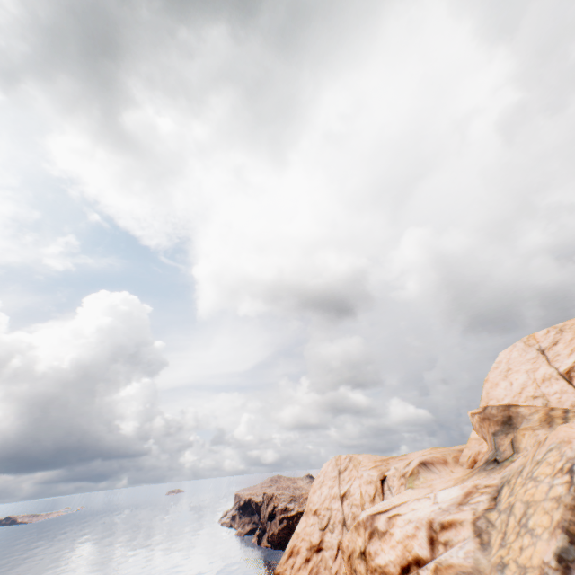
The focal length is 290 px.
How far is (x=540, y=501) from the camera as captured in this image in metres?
12.1

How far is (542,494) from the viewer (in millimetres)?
12250

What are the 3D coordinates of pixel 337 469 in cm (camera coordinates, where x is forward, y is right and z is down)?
(5438, 943, 3441)

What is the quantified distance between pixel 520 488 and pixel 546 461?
6.08ft

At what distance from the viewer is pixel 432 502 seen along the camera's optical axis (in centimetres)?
1769

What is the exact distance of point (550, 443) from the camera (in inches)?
552

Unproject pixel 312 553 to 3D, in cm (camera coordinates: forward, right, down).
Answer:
(4772, 410, 4421)

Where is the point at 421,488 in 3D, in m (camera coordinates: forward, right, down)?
(32.12, 15.01, 22.44)

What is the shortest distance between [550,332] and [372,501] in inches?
1256

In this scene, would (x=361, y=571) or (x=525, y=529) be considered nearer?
(x=525, y=529)

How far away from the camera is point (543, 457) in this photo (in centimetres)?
1375

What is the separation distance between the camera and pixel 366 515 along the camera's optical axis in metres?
19.8

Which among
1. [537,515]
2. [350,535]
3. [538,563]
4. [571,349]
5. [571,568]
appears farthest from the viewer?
[571,349]

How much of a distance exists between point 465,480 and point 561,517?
22221 mm

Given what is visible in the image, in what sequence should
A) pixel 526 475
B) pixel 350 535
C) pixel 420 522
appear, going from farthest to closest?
pixel 350 535, pixel 420 522, pixel 526 475

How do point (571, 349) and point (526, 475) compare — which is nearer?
point (526, 475)

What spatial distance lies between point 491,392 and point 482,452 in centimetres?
756

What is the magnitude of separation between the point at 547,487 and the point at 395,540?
9732mm

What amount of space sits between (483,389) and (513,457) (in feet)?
42.2

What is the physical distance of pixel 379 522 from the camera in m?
18.8

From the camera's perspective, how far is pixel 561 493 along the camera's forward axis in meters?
11.5

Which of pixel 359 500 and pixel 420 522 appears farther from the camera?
pixel 359 500

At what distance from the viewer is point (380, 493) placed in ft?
130
